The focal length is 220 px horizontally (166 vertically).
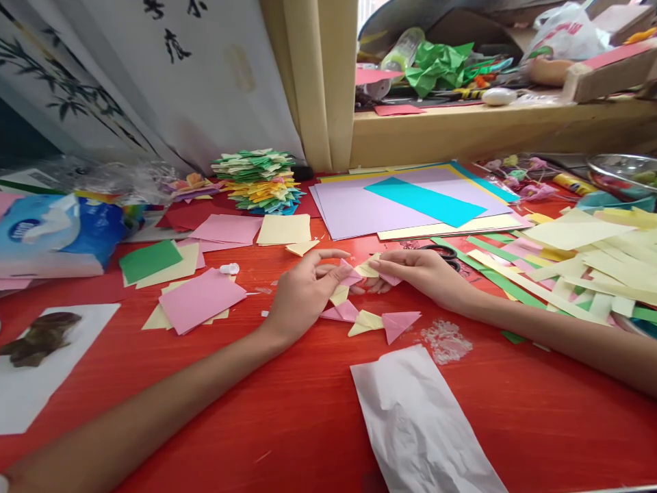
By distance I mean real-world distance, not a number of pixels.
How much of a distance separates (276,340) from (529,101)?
0.66 m

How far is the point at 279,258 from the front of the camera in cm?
31.7

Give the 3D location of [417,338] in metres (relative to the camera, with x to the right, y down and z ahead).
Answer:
(0.089, 0.121, 0.207)

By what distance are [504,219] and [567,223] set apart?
7.3 cm

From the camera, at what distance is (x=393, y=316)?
0.21 meters

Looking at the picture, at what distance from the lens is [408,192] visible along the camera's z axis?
0.41 m

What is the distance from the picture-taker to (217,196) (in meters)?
0.43

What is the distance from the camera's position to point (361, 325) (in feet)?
0.70

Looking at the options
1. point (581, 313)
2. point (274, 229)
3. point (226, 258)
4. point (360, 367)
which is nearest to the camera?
point (360, 367)

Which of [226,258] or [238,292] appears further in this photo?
[226,258]

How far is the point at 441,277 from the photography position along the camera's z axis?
7.72 inches

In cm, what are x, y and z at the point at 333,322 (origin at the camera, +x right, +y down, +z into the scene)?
(0.5, 10.7, 22.6)

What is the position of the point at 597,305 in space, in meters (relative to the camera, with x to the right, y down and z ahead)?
(0.283, 0.082, 0.210)

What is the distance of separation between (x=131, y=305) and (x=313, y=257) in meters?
0.25

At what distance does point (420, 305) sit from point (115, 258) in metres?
0.44

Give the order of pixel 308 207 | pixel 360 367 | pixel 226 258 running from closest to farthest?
pixel 360 367
pixel 226 258
pixel 308 207

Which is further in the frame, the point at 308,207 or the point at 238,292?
the point at 308,207

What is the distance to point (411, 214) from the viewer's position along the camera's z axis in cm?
35.5

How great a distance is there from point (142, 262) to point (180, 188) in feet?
0.68

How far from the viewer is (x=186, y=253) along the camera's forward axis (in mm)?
328

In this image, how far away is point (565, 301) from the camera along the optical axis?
0.723 ft

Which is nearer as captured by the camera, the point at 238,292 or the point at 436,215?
the point at 238,292

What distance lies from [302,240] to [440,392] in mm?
268
